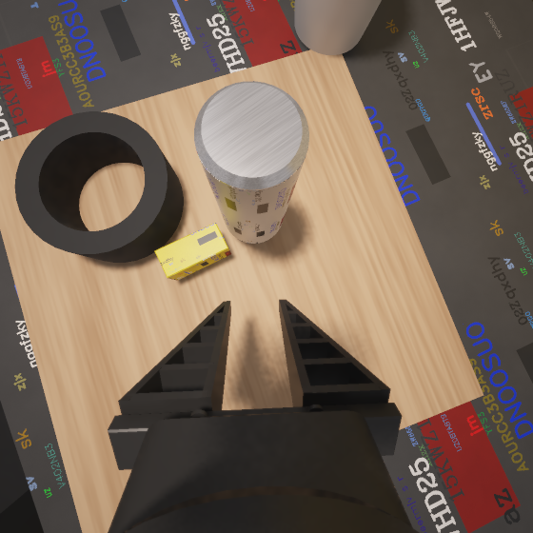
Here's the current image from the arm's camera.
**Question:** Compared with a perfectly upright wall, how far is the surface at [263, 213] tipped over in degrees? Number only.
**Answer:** 0

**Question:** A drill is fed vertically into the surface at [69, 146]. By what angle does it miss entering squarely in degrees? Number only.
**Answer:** 90

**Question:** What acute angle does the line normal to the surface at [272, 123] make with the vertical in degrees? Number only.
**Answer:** 0

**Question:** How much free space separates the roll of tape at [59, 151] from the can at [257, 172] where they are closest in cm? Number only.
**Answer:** 4

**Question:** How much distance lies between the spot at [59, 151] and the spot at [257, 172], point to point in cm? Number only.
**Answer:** 18

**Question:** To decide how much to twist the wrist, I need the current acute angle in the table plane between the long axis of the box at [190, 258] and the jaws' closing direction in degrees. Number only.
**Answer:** 25

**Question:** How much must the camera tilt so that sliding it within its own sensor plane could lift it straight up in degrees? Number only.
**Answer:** 83

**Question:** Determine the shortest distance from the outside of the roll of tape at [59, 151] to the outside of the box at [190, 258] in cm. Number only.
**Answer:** 1

